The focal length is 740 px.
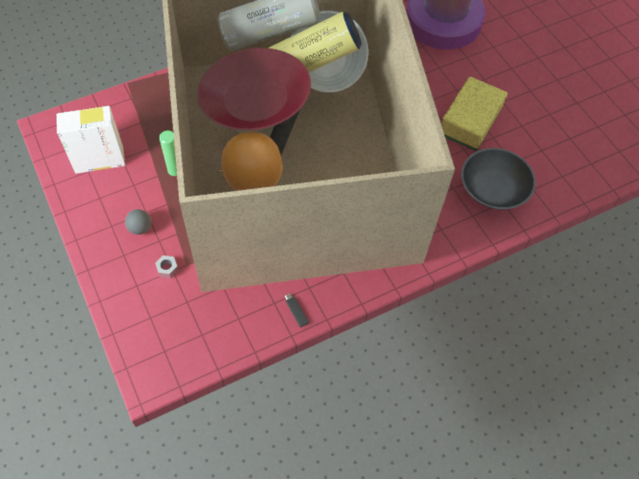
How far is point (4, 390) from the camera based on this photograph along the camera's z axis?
5.180ft

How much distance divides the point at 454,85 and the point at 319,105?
0.21 m

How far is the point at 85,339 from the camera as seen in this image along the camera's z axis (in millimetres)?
1642

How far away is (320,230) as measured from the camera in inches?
34.65

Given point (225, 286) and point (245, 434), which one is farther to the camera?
point (245, 434)

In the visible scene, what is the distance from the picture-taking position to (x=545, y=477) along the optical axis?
1532mm

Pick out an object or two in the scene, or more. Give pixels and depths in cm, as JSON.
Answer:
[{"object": "plug", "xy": [296, 311], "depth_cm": 95.6}, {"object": "sponge", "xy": [473, 113], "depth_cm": 108.5}, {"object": "bowl", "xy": [498, 179], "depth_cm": 107.0}, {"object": "plate", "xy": [254, 88], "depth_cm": 96.8}]

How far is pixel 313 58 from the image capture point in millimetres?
972

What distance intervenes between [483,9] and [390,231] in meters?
0.49

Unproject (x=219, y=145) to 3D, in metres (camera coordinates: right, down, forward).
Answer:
(-0.148, -0.138, 1.085)

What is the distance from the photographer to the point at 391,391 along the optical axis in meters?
1.61

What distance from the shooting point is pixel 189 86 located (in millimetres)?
1140

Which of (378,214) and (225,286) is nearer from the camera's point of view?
(378,214)

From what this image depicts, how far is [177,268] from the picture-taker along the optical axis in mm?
978

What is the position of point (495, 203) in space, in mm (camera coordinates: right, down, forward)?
(247, -50, 1048)

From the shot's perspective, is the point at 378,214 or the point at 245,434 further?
the point at 245,434

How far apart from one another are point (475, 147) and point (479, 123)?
0.04m

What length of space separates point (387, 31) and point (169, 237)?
40.9 cm
